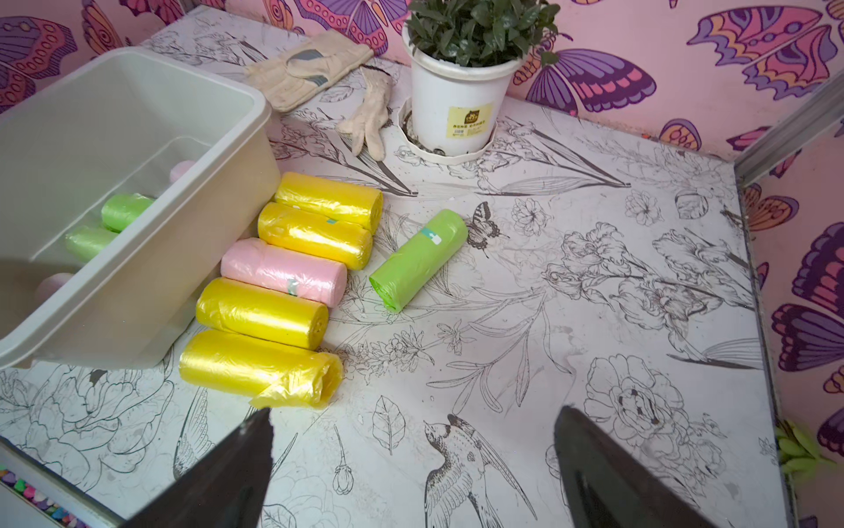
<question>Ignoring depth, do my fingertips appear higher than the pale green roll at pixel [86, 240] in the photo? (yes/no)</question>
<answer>No</answer>
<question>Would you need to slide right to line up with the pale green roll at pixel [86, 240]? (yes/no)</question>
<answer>No</answer>
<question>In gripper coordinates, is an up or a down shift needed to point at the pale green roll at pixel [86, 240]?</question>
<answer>Down</answer>
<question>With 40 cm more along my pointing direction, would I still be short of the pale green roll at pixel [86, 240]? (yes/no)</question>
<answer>No</answer>
